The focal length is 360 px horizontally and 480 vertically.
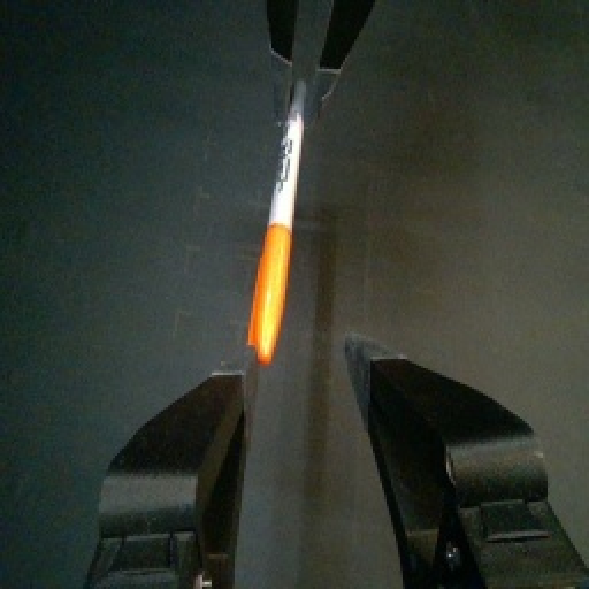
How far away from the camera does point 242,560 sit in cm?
23.3

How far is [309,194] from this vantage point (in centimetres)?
30.2

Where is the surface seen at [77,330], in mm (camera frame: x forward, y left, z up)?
(270, 164, -18)

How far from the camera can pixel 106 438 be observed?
251 millimetres

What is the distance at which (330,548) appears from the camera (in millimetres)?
235

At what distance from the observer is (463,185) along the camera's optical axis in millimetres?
306

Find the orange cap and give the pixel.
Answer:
(270, 288)

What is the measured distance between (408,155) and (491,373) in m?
0.151

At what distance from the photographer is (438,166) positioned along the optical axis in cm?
31.0

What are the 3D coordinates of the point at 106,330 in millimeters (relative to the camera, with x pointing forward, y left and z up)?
(270, 141, -18)

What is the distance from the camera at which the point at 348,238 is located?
292 millimetres

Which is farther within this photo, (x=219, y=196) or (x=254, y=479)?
(x=219, y=196)

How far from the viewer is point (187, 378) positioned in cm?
26.2

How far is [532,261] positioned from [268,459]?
0.784 feet

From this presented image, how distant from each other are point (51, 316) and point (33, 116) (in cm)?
15.1

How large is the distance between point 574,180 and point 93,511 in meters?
0.425

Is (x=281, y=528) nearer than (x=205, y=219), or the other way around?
(x=281, y=528)
